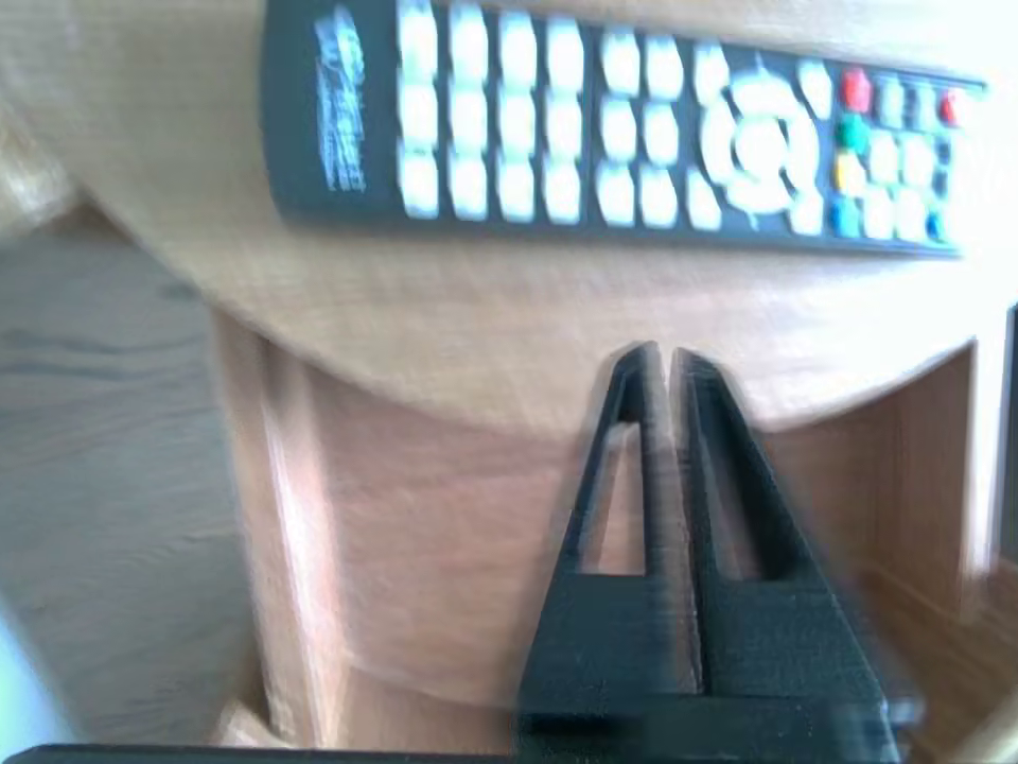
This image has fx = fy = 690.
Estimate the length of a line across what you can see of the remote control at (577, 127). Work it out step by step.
Physical size ≈ 18.0 cm
Edges: (262, 100), (957, 161)
Size in pixels = √((957 - 262)² + (161 - 100)²) = 698 px
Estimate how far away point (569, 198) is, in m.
0.166
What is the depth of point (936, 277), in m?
0.220
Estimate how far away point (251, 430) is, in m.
0.222
